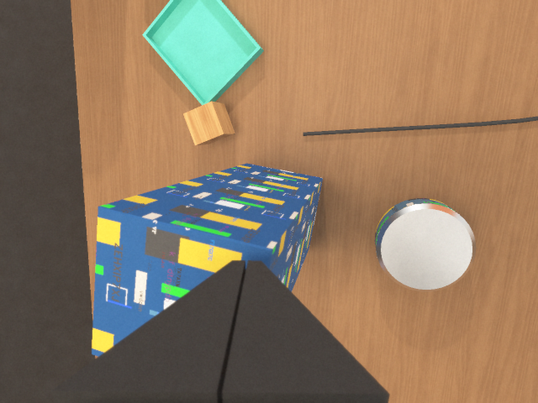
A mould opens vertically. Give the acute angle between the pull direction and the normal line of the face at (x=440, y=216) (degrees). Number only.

1

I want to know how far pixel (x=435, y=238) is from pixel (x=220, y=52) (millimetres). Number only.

277

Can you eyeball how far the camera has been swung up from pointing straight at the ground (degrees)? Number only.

18

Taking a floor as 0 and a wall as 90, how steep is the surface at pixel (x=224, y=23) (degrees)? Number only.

0

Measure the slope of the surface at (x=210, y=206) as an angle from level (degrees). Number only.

90

